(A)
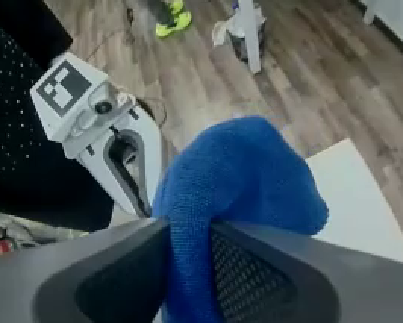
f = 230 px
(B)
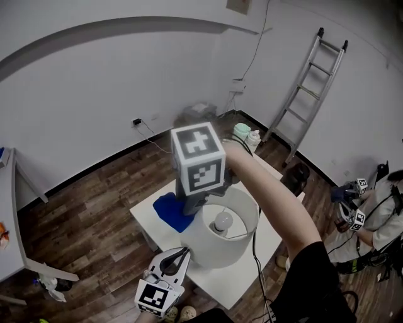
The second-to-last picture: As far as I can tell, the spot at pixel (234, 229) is 9.4cm from the camera.
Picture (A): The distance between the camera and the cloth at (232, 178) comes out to 10.4cm.
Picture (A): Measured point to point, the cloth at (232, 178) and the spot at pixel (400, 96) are 160.8cm apart.
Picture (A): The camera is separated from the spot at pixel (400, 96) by 111.3cm.
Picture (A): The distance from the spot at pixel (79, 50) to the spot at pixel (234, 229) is 259.8cm.
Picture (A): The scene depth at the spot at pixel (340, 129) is 119.3cm.
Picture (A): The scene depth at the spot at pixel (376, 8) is 112.0cm.
